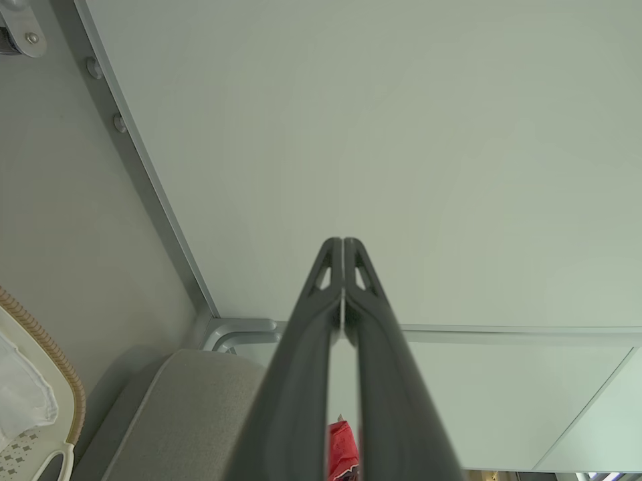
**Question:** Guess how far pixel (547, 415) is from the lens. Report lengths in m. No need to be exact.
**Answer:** 1.09

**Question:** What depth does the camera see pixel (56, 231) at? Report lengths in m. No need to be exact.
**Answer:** 0.54

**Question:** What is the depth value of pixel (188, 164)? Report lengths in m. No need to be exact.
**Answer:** 0.65

